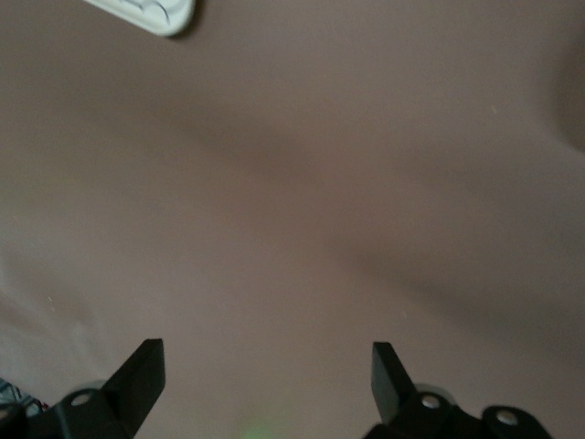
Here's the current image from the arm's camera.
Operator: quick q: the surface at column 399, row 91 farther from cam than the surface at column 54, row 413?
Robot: yes
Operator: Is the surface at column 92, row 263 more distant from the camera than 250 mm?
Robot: yes
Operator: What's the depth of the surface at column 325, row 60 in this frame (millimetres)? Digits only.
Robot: 294
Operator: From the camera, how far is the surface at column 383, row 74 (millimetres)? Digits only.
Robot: 284
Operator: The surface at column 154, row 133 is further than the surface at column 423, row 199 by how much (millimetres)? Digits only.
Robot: 72
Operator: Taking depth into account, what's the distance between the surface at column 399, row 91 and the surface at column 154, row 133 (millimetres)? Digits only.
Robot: 258
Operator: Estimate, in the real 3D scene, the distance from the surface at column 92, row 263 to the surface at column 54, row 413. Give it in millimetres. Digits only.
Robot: 468
